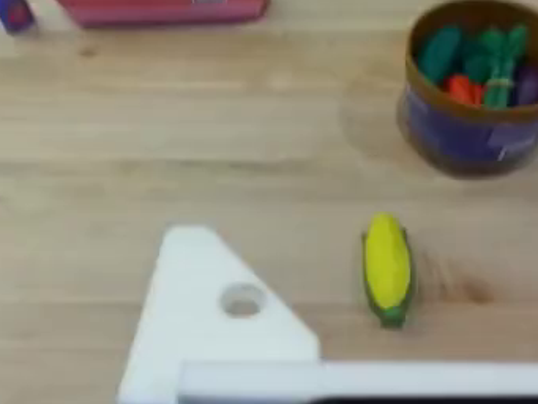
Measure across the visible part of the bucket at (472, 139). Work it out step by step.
Physical size ~ 15.4 cm
Edge pixels: (478, 172), (499, 1)
Apparent size = sqrt((499 - 478)**2 + (172 - 1)**2) = 172 px
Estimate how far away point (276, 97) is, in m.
0.573
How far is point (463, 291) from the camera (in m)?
0.442
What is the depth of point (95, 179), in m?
0.514
